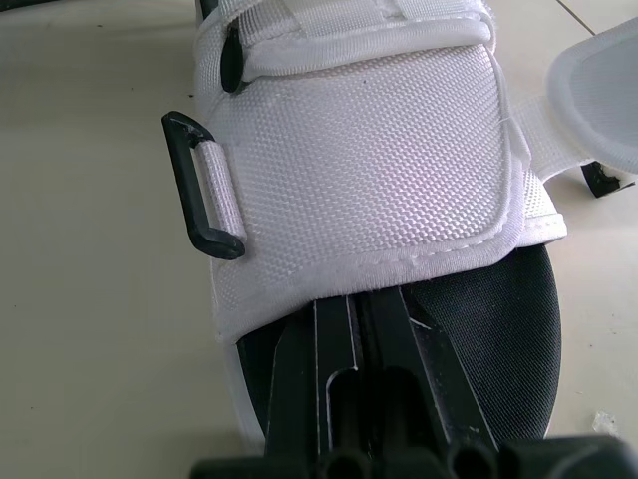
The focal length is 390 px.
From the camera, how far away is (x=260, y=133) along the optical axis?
0.314 ft

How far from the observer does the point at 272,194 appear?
0.293 ft

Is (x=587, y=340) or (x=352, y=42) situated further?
(x=587, y=340)

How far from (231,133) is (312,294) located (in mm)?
50

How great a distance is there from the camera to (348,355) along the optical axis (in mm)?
62

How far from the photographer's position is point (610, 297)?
0.156m

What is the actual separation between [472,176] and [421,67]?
0.107 ft

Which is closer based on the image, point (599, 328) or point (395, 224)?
point (395, 224)

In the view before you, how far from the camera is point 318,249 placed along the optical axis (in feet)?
0.259

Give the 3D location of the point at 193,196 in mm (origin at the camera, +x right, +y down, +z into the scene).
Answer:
(-27, -10, 83)

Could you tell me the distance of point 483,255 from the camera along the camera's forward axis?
80 mm

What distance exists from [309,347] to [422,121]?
6.0 cm

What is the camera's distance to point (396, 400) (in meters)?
0.061

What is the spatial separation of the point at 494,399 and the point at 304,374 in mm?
60

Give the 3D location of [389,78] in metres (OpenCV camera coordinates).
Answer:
(0.017, -0.041, 0.097)

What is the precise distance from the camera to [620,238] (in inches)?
6.93

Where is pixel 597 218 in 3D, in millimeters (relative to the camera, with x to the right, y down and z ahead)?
(130, -11, 181)

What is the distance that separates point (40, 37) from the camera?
0.204 meters
